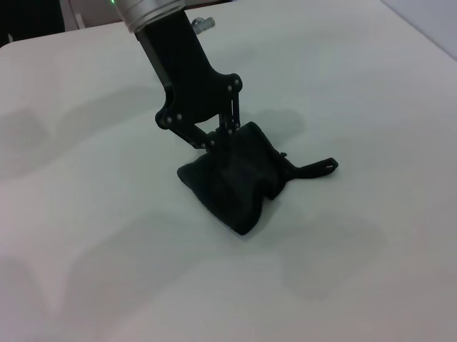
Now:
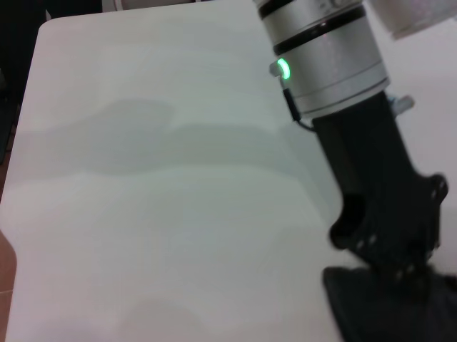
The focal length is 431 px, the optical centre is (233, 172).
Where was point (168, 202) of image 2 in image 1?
[138, 213]
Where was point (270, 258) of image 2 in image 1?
[239, 257]
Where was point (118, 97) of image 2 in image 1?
[81, 114]
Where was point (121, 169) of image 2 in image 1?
[88, 185]
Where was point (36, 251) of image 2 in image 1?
[9, 272]
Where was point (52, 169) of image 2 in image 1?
[20, 192]
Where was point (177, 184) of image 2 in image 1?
[145, 195]
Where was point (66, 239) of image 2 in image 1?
[38, 259]
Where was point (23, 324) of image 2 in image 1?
out of view
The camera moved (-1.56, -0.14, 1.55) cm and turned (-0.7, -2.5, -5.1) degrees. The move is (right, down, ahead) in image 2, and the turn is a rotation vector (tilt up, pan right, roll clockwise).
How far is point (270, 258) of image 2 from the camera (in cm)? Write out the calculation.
Same point in image 1: (239, 257)
Lens distortion: small
Corrected for the turn = (239, 257) rotated by (0.7, 2.5, 5.1) degrees = (250, 253)
Parallax in x = 250 - 270 = -20 px
Pixels from centre = 250 - 233 = 17 px
Depth = (focal length · move right - pixels from centre · move ahead) / parallax = (431 · (-1.56) - 17 · 1.55) / (-20) = (-672.36 - 26.35) / (-20) = -698.71 / (-20) = 34.9 cm
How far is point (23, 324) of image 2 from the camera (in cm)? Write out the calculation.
Same point in image 1: out of view, so can't triangulate
Estimated depth ≈ 32.6 cm
